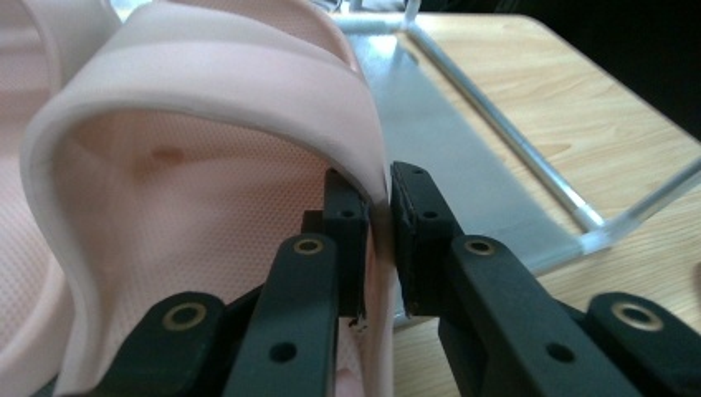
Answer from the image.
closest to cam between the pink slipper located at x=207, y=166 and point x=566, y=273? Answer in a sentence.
Of the pink slipper located at x=207, y=166 and point x=566, y=273, the shallower in depth is the pink slipper located at x=207, y=166.
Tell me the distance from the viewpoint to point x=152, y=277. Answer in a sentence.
The estimated depth of point x=152, y=277 from the camera is 4.3 inches.
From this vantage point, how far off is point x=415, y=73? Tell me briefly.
In camera coordinates, point x=415, y=73 has a depth of 11.9 inches.
